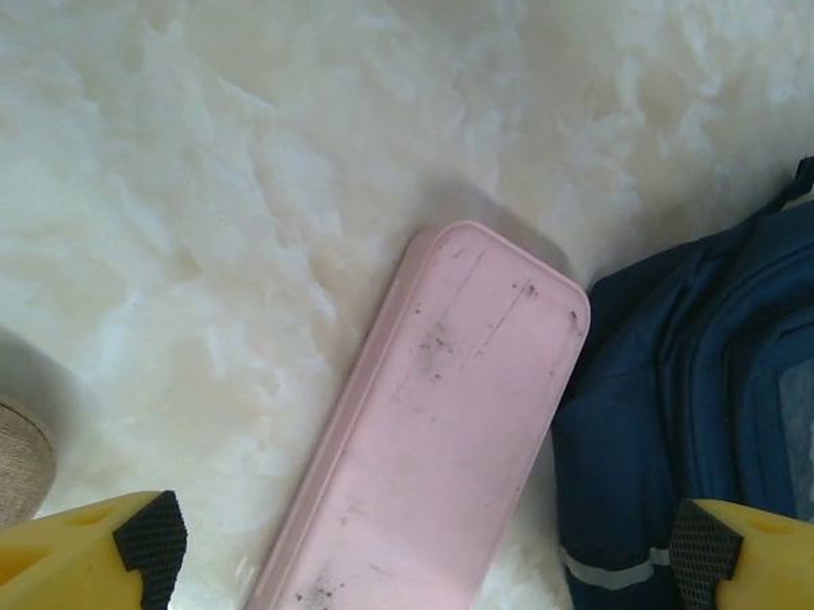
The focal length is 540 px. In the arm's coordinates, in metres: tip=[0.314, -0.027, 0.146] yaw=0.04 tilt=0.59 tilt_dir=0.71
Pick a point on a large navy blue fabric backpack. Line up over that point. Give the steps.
Large navy blue fabric backpack: at (718, 386)
Going straight down, the gripper lands at: (272, 383)
Offset right in the image ≈ 0.167 m
Offset up in the image ≈ -0.002 m
Image right, in the arm's axes = (cos(yaw), sin(yaw)) = (cos(0.04), sin(0.04)) = (0.999, 0.040)
Image up, in the arm's axes = (-sin(yaw), cos(yaw)) = (-0.040, 0.999)
Move = offset right × image right + offset up × image up = 0.167 × (0.999, 0.040) + (-0.002) × (-0.040, 0.999) = (0.167, 0.005) m
Target = tip + move = (0.314, -0.027) + (0.167, 0.005) = (0.481, -0.022) m
Length of the move = √(0.167² + 0.005²) = 0.167 m
Lined up before moving (within 0.02 m)? 0.167 ≥ 0.02, so no
